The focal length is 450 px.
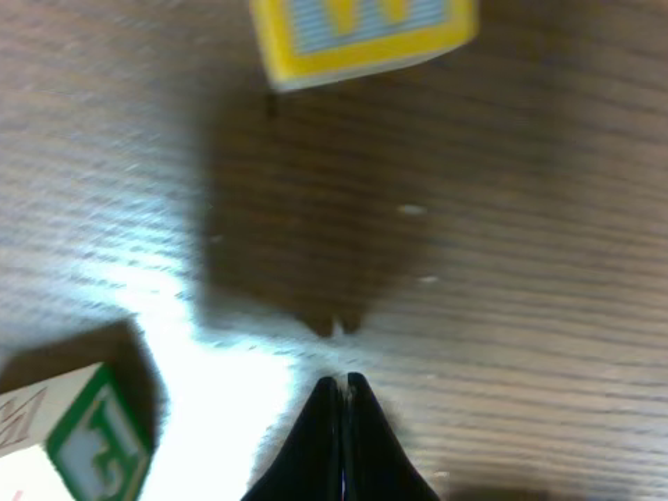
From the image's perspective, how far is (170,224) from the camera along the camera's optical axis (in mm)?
99

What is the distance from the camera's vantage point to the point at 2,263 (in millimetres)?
98

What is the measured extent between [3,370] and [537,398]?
0.134 metres

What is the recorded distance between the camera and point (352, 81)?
9.4cm

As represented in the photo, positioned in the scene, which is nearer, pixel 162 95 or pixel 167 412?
pixel 162 95

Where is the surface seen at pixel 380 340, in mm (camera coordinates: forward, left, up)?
(112, -12, -22)

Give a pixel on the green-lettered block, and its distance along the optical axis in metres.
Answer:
[61, 439], 0.085 metres

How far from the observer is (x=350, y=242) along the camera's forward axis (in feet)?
0.341

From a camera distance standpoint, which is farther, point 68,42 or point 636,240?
point 636,240

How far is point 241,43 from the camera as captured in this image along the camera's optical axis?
8.9 centimetres

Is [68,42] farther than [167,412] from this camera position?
No

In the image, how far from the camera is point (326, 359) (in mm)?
112

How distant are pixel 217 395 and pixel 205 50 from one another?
0.261 ft

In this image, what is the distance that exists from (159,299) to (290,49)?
0.066 m

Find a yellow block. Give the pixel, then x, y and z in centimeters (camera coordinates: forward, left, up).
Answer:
[359, 34], at (6.4, -0.4, 3.1)

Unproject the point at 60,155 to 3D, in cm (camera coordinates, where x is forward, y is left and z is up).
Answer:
(9.3, 5.7, 2.0)

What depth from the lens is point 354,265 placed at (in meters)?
0.106

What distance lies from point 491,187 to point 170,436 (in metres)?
0.100

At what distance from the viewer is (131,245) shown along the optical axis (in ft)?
0.328
